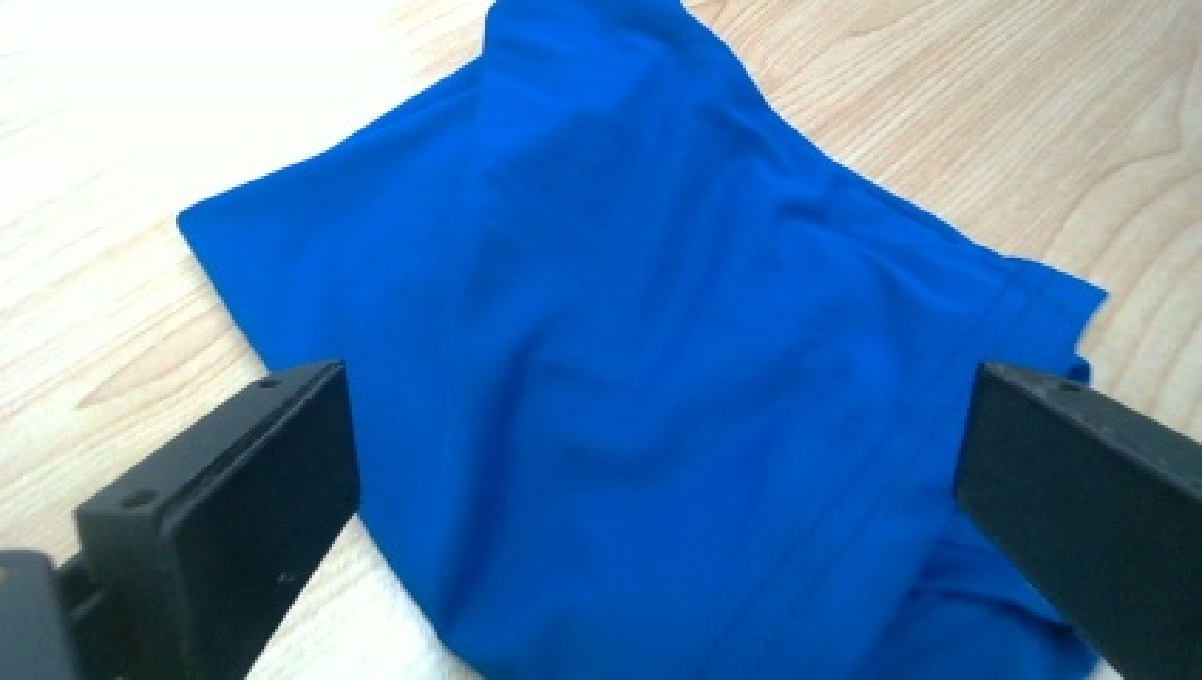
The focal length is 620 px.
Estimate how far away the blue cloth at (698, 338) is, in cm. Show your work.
Actual size ~ 22.0 cm
Edge pixels: (250, 338), (1075, 338)
Apparent size = 1075 - 250 = 825 px
Depth = focal length * actual size / apparent size = 620 * 22.0 / 825 = 16.5 cm
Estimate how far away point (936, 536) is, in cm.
13.6
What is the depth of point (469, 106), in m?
0.206
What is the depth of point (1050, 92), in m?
0.213
